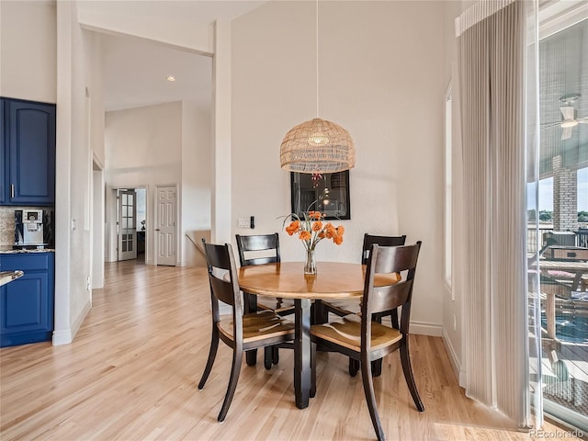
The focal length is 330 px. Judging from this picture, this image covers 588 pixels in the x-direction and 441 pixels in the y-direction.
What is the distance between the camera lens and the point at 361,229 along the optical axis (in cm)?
354

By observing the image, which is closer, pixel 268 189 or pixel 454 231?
pixel 454 231

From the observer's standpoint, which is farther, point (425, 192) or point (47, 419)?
point (425, 192)

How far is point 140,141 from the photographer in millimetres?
8602

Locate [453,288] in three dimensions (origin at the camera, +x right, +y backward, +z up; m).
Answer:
(1.29, -2.65, -0.55)

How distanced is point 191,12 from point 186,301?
12.0 ft

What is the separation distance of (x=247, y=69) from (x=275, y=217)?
73.2 inches

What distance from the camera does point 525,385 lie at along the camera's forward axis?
68.3 inches

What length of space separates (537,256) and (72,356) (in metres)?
3.44

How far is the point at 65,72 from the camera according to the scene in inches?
124

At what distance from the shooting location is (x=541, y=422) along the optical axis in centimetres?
170

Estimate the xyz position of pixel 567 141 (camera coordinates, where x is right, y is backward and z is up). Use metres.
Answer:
(1.47, -1.76, 0.42)

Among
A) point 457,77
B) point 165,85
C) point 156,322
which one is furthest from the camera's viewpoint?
point 165,85

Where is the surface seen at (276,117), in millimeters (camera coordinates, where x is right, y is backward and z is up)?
(-213, -3902, 1228)

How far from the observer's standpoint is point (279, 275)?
7.68 feet

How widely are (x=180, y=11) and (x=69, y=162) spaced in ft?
7.01

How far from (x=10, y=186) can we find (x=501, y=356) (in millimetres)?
4141

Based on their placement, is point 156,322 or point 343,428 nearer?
point 343,428

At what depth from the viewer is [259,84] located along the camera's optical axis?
3.98 meters

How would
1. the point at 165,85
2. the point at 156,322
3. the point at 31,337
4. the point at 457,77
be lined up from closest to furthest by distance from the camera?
the point at 457,77
the point at 31,337
the point at 156,322
the point at 165,85

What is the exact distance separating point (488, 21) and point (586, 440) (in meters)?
2.30

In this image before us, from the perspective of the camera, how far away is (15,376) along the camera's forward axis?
2.42 meters

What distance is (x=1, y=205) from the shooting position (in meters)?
3.09
